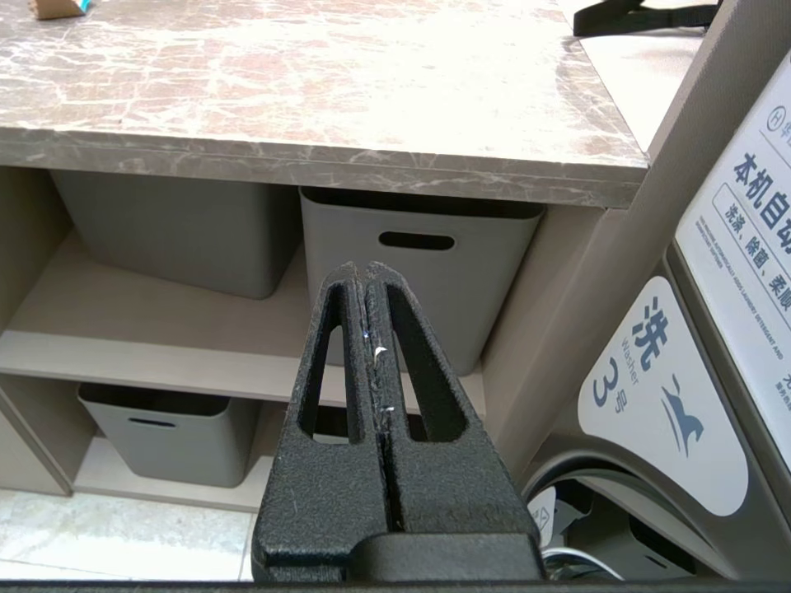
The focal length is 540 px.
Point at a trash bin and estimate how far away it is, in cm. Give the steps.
Pixel: (179, 433)
Endpoints: (100, 426), (250, 444)
Span in the image = sqrt((250 - 100)^2 + (444 - 426)^2) = 151 px
True span ≈ 27.0 cm
Depth = focal length * true span / span in the image = 540 * 27.0 / 151 = 96.6 cm
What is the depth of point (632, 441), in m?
0.357
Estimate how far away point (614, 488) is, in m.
0.383
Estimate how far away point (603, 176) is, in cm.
39.3
